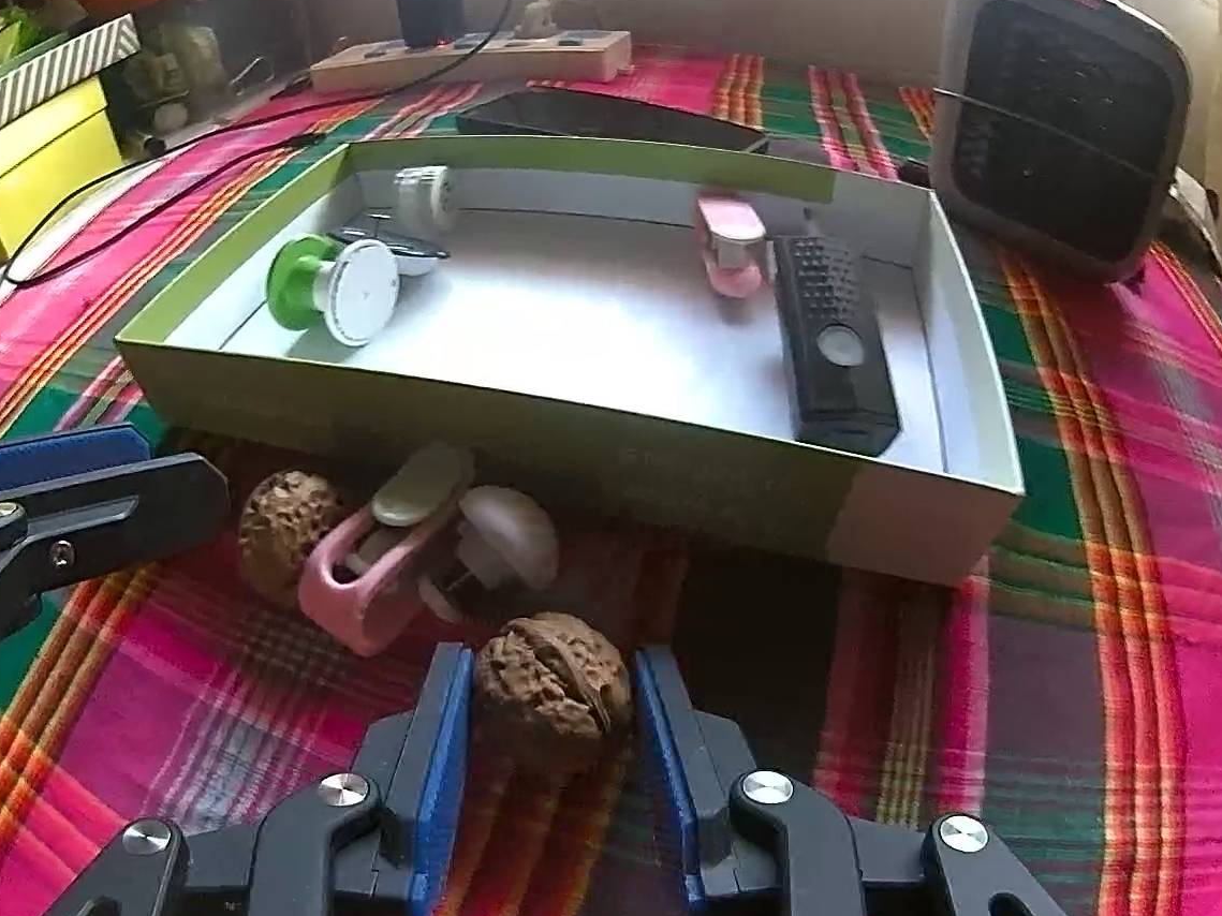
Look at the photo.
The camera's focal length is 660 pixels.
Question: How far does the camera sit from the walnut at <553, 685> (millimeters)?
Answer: 108

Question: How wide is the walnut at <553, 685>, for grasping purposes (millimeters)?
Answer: 28

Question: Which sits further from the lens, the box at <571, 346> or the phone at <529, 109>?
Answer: phone

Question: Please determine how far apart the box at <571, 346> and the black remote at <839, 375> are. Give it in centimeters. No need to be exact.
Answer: 8

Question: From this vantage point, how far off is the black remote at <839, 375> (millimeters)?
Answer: 151

